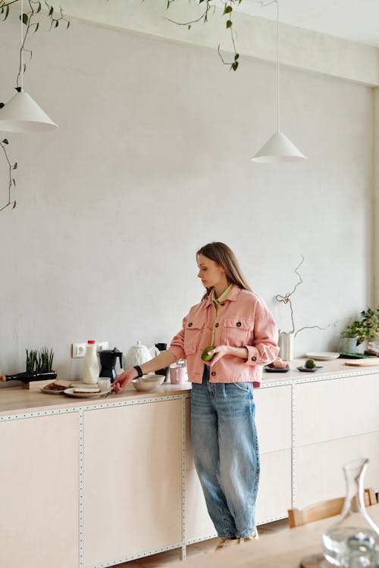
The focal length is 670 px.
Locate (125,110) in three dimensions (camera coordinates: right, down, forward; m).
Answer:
(-0.36, -0.98, 3.76)

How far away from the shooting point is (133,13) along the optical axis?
3.70 m

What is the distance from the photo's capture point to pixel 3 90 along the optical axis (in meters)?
3.35

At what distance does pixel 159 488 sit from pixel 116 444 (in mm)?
342

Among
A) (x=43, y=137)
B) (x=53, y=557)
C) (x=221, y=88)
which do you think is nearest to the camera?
(x=53, y=557)

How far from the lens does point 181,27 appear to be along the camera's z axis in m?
3.90

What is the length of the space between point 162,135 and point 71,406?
1.74 meters

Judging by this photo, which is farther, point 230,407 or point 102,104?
point 102,104

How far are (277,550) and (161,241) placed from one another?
2466mm

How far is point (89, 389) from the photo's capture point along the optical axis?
3.12m

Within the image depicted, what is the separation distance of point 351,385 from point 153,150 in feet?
5.87

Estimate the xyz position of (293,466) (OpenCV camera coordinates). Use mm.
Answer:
(571, 998, 3674)

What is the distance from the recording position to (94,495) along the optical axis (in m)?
3.01

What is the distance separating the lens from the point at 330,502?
1.92m

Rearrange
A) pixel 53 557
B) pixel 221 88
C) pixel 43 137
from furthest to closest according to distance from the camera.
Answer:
pixel 221 88 > pixel 43 137 > pixel 53 557

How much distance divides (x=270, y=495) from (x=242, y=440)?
2.07 ft

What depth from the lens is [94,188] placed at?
3.66 m

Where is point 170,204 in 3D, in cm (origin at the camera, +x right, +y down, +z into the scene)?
(-11, -47, 395)

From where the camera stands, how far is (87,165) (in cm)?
363

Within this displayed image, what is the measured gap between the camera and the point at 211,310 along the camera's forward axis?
3271 millimetres

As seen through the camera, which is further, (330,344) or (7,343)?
(330,344)

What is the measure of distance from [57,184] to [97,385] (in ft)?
3.54

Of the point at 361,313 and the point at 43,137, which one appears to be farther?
the point at 361,313
